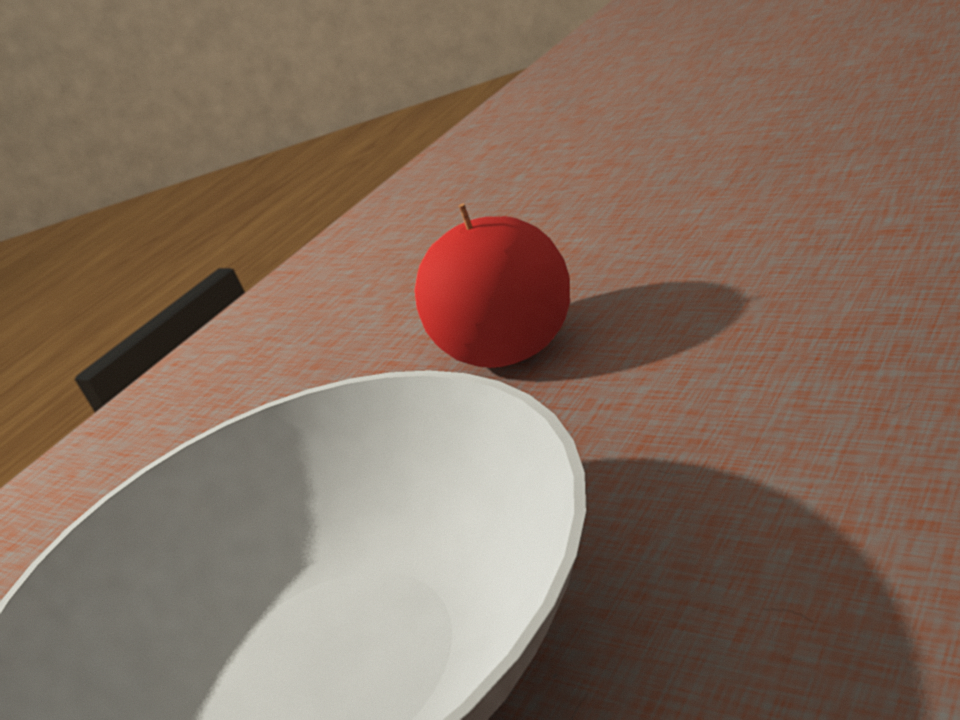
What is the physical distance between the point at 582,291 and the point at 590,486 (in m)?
0.139

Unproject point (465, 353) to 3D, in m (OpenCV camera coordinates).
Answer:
(-0.006, -0.003, 0.399)

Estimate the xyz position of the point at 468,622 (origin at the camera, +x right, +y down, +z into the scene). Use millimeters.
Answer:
(-3, 75, 292)

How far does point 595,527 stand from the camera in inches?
12.46

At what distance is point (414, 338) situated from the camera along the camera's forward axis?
1.535ft

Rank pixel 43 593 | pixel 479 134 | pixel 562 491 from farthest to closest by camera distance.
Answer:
pixel 479 134 → pixel 43 593 → pixel 562 491

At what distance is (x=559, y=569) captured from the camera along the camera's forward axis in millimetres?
236

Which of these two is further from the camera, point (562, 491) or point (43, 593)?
point (43, 593)

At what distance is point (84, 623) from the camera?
1.024 ft

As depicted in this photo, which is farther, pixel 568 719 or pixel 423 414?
pixel 423 414

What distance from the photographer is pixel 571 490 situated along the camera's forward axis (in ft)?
0.863

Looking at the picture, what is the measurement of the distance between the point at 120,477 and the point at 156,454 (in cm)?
1.8

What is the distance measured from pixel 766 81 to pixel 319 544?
41.3 centimetres

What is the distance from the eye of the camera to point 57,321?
8.544 feet

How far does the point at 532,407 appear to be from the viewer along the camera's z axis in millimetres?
298

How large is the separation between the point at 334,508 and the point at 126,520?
0.068 m

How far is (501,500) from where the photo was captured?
0.309 meters

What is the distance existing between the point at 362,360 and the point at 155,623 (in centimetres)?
17.3

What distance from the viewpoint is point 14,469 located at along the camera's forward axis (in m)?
1.944

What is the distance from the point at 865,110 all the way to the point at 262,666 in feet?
1.326

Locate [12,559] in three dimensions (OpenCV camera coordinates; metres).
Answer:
(-0.190, 0.081, 0.416)

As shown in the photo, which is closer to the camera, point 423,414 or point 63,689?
point 63,689

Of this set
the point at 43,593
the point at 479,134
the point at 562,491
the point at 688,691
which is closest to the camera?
the point at 688,691
